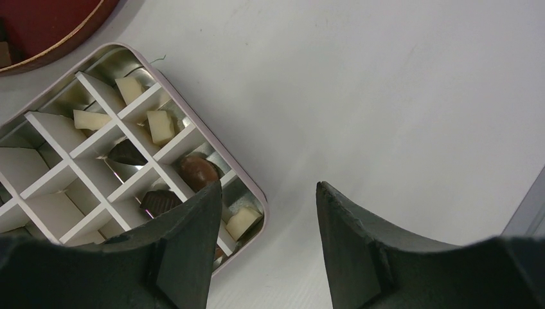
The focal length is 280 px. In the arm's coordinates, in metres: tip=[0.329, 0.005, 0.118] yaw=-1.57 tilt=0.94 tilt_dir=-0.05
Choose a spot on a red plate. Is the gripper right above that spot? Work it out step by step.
Red plate: at (51, 25)
Spot straight below the gripper: (262, 179)
Gap right in the picture ≈ -0.191 m
Gap up in the picture ≈ 0.140 m
Picture right, in the arm's axes = (cos(yaw), sin(yaw)) = (cos(-1.57), sin(-1.57)) = (0.001, -1.000)
Picture up, in the arm's axes = (-sin(yaw), cos(yaw)) = (1.000, 0.001)
Move = gap right × picture right + gap up × picture up = -0.191 × (0.001, -1.000) + 0.140 × (1.000, 0.001) = (0.140, 0.191) m
Target = tip + move = (0.329, 0.005) + (0.140, 0.191) = (0.469, 0.196) m
Length of the move = √(0.140² + 0.191²) = 0.237 m
Lined up (within 0.02 m)? 0.237 ≥ 0.02, so no
